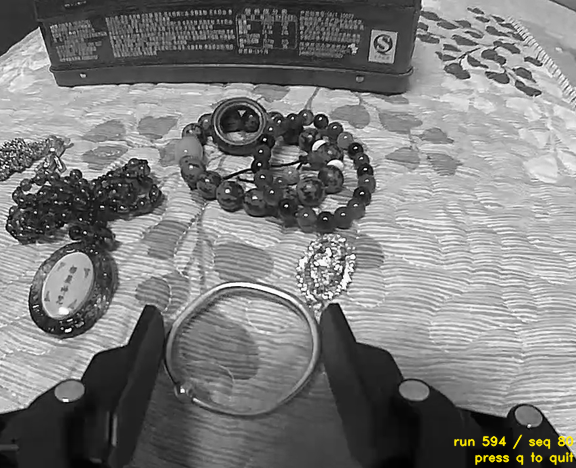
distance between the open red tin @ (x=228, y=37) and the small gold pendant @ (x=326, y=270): 6 inches
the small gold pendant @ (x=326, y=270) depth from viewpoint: 6 inches
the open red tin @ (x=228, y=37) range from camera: 8 inches
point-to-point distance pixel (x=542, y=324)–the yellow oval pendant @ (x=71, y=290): 7 inches
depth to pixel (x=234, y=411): 4 inches
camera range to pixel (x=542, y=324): 5 inches
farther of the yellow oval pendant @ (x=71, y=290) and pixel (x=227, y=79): Pixel (x=227, y=79)
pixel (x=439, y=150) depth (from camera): 8 inches
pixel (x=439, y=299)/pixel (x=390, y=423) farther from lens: Pixel (x=439, y=299)
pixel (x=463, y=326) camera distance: 5 inches
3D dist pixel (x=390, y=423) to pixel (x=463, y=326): 3 inches
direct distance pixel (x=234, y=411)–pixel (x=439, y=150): 6 inches
